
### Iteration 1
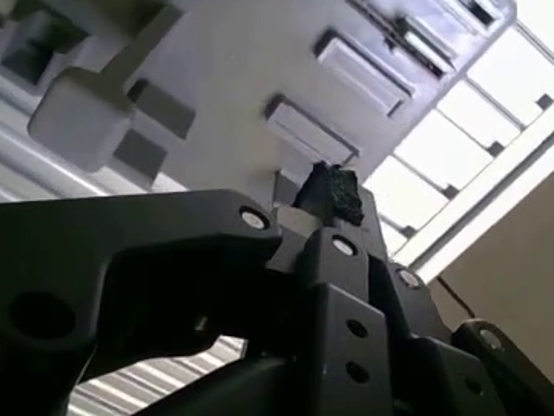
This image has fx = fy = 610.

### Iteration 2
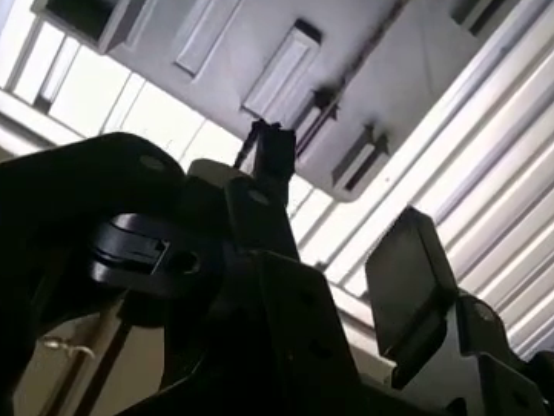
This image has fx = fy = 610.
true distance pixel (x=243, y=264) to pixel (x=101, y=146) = 3.3 centimetres
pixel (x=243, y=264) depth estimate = 9.5 centimetres
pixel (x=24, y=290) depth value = 7.5 centimetres
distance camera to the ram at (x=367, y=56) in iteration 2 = 32.5 centimetres
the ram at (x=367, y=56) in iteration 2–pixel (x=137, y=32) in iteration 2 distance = 12.4 centimetres
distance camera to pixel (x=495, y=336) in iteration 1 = 11.1 centimetres
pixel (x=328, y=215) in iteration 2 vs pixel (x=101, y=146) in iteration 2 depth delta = 28.0 centimetres
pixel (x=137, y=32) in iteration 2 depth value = 33.2 centimetres
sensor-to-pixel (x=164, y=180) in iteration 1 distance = 39.2 centimetres
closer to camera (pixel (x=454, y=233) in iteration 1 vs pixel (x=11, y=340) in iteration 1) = Pixel (x=11, y=340) in iteration 1
